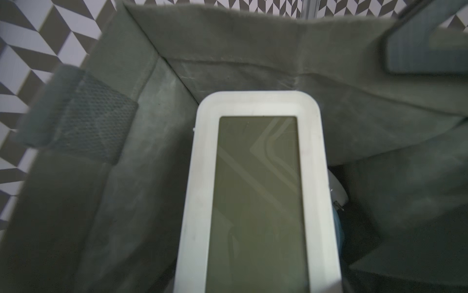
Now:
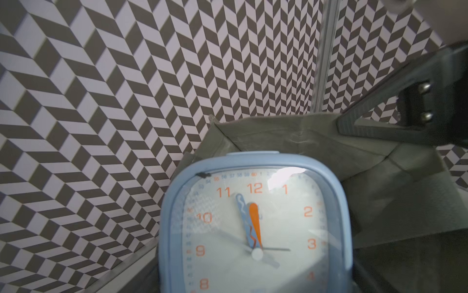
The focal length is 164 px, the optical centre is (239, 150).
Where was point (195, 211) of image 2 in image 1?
moved
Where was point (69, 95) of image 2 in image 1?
out of view
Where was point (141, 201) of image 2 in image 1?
hidden
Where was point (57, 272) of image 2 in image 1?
out of view
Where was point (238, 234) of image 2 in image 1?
moved
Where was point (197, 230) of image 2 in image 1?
moved
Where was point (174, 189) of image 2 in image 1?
moved
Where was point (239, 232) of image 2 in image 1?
moved
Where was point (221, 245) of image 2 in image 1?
moved
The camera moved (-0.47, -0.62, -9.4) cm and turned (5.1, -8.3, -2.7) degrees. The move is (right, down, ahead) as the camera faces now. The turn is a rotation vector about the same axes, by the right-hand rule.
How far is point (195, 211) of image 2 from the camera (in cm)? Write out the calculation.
Same point in image 1: it moved, so can't triangulate
Depth ≈ 7.6 cm
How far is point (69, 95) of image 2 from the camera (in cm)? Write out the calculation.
Same point in image 1: out of view, so can't triangulate
Depth ≈ 23.7 cm
